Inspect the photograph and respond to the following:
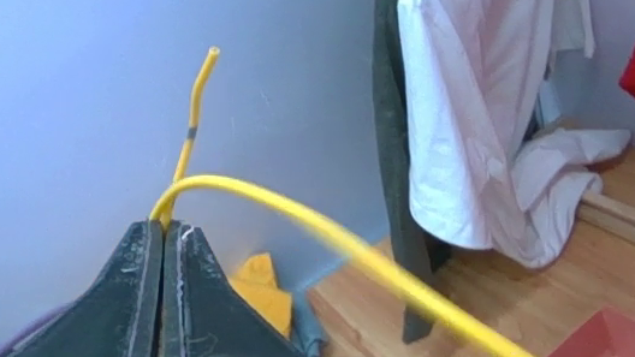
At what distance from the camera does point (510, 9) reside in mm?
934

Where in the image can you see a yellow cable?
(410, 291)

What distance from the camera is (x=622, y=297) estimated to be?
0.898m

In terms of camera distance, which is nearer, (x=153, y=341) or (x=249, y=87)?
(x=153, y=341)

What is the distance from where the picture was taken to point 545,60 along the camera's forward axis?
40.06 inches

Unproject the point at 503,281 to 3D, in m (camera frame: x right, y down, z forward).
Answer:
(0.206, 0.118, 0.959)

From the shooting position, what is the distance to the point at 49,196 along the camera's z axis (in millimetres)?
845

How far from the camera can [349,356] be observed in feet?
3.022

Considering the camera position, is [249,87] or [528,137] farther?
[528,137]

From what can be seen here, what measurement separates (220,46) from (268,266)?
0.962 feet

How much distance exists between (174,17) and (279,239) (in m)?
0.339

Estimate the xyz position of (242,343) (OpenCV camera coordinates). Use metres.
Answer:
(-0.008, 0.018, 0.084)

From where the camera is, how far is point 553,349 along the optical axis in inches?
31.19

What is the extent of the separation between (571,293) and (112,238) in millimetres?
518

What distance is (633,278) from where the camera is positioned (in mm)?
915

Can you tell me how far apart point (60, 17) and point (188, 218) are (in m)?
0.308

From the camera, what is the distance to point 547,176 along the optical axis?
96.6cm

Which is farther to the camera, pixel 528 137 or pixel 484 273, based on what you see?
pixel 528 137
